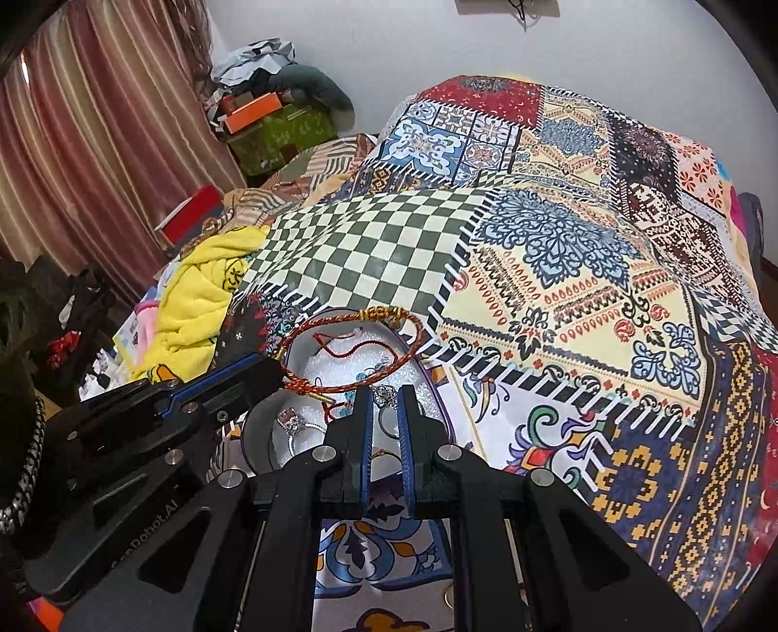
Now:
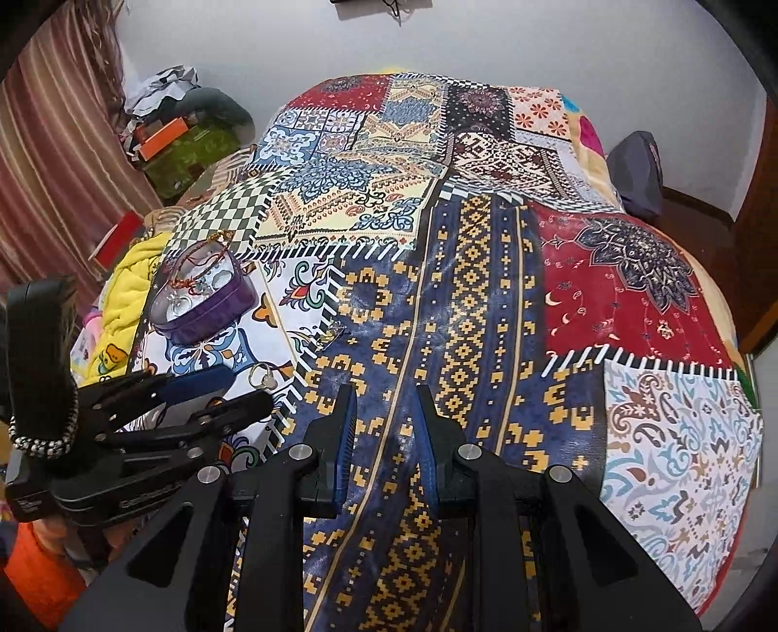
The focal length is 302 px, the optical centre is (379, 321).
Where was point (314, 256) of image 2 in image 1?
[571, 406]
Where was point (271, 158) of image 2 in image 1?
[408, 159]
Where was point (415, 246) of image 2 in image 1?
[695, 421]
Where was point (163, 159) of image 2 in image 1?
[251, 134]
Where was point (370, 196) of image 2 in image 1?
[635, 303]
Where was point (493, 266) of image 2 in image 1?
[740, 453]
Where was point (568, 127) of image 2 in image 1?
[722, 198]
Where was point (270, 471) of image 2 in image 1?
on the gripper
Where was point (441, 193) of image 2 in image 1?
[701, 320]
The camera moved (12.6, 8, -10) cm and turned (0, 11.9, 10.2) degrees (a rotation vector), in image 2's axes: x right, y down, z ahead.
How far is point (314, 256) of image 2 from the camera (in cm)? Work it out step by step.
In image 1: (571, 406)
Lens distortion: too large to triangulate
Depth: about 23.9 cm
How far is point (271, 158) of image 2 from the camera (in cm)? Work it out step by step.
In image 1: (408, 159)
Lens distortion: too large to triangulate
Depth: about 49.6 cm
